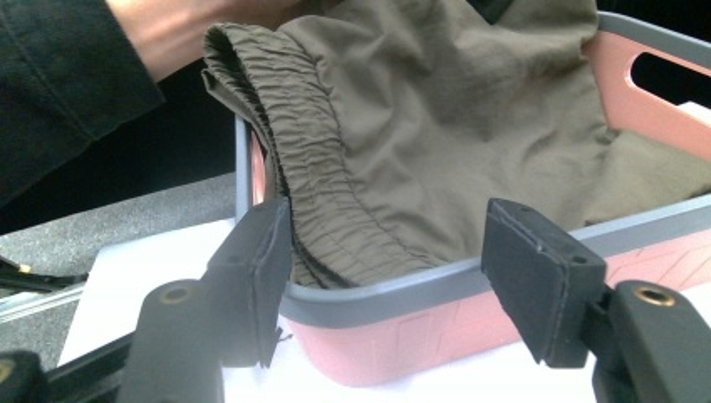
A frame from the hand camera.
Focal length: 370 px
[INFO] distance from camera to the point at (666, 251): 15 centimeters
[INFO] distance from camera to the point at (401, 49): 23 centimeters
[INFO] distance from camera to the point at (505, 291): 9 centimeters
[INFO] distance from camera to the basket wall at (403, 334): 14 centimeters
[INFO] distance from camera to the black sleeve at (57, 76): 19 centimeters
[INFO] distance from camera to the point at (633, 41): 24 centimeters
